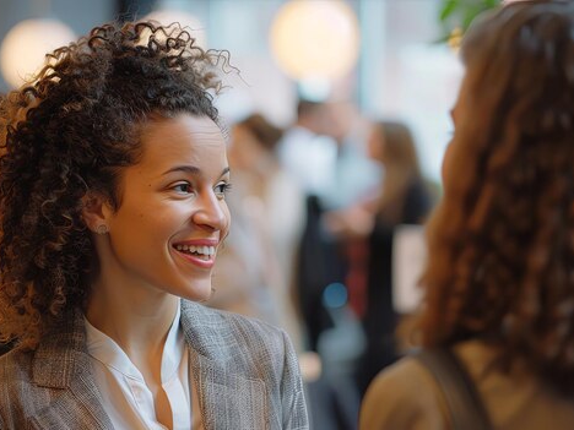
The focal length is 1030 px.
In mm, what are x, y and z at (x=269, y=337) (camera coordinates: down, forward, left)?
(244, 2053, 35)

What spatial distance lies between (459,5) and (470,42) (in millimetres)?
2102

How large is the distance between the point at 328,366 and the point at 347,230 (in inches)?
36.5

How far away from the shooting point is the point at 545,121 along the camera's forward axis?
4.19 ft

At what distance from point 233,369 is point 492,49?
35.7 inches

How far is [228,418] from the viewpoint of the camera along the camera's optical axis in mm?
1916

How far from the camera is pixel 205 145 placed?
6.30 feet

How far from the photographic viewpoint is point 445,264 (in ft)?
4.44

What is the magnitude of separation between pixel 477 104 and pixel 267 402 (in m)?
0.86

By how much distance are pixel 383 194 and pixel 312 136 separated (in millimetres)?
2782

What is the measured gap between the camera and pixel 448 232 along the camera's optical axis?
1351 mm

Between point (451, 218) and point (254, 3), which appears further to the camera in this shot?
point (254, 3)

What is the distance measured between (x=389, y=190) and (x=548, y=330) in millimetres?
4649

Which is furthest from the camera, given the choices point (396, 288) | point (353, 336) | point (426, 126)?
point (426, 126)

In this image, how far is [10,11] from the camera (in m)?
11.4

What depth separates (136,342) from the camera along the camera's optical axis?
76.2 inches

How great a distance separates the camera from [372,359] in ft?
20.1

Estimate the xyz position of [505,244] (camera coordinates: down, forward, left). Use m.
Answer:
(0.04, 1.30, -0.28)

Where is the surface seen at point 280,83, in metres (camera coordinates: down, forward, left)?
(-1.45, 11.41, 0.07)

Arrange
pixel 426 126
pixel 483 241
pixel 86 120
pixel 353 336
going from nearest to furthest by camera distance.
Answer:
pixel 483 241 < pixel 86 120 < pixel 353 336 < pixel 426 126

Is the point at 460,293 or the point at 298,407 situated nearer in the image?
the point at 460,293

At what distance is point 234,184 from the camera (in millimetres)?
6208

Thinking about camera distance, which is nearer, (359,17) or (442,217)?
(442,217)
